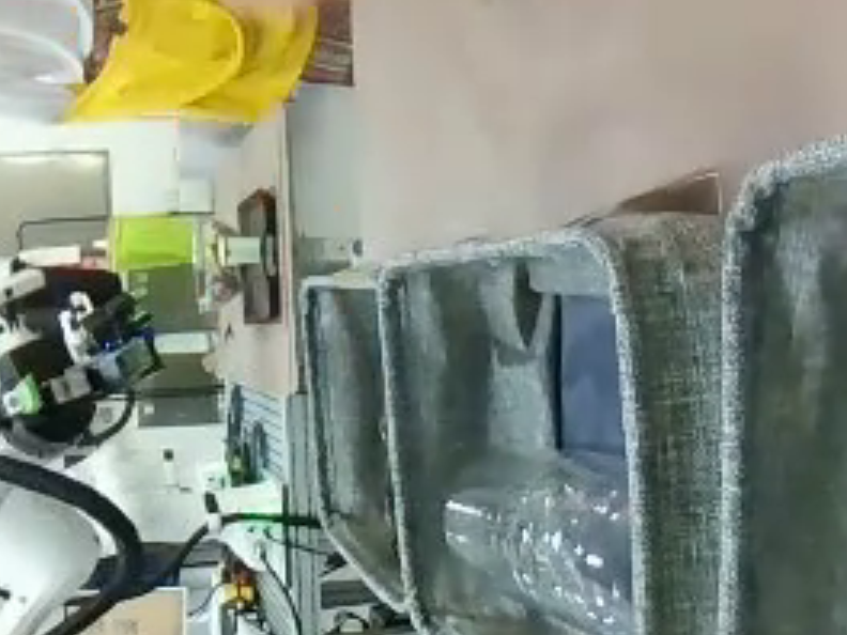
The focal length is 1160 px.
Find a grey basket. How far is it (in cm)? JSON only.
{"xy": [351, 399], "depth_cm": 95.5}
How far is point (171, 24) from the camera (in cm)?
235.8
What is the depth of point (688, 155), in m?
0.505
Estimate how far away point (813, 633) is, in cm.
35.1
